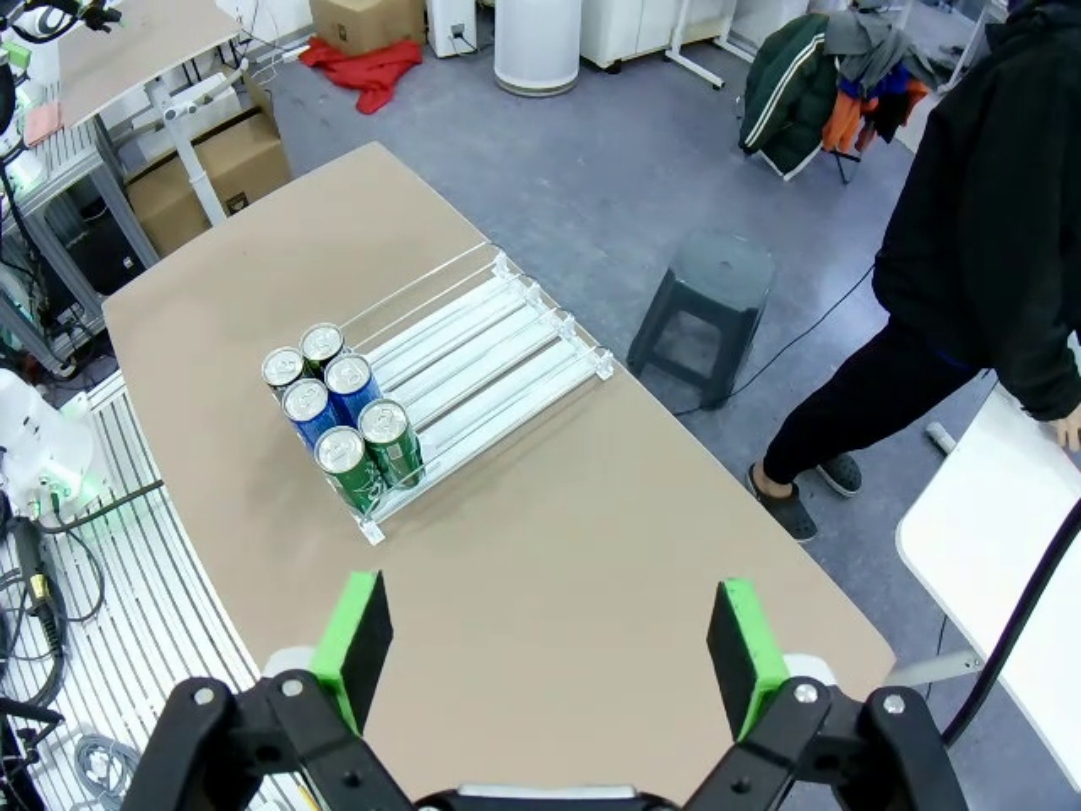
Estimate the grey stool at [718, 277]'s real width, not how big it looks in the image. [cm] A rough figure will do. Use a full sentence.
The span of the grey stool at [718, 277] from edge to edge is 28 cm.
